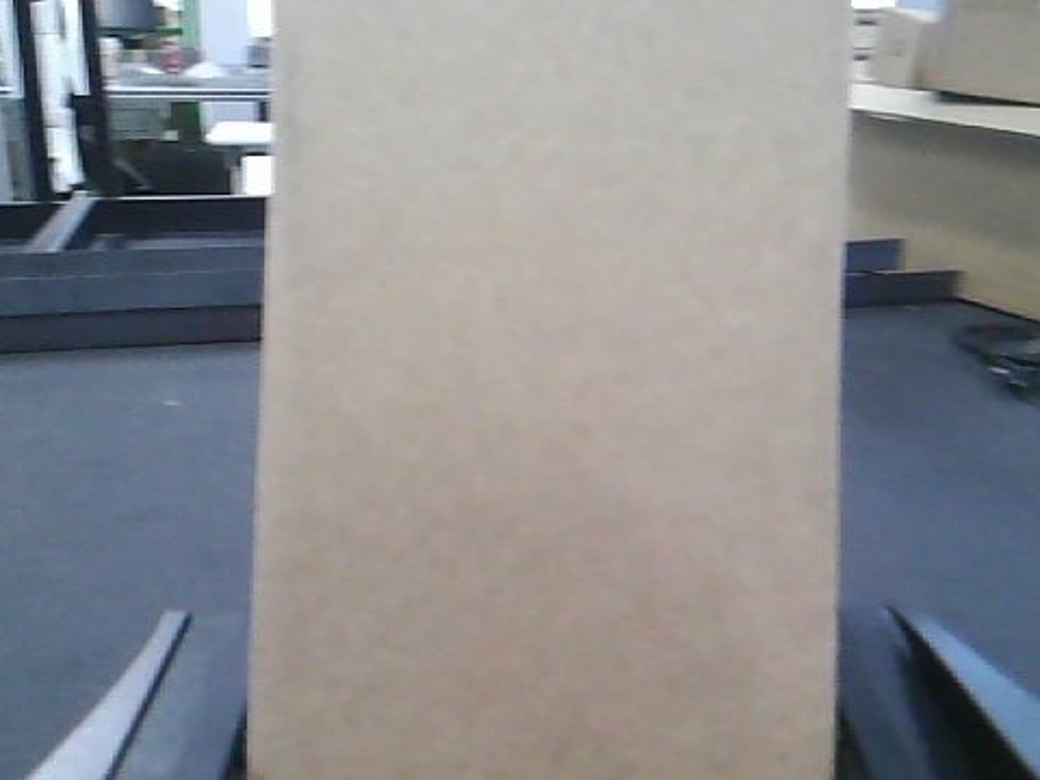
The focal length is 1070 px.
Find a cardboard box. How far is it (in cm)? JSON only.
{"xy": [540, 692], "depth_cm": 8.8}
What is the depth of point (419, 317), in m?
0.087
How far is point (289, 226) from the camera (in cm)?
8.6
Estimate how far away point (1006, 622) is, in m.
0.650
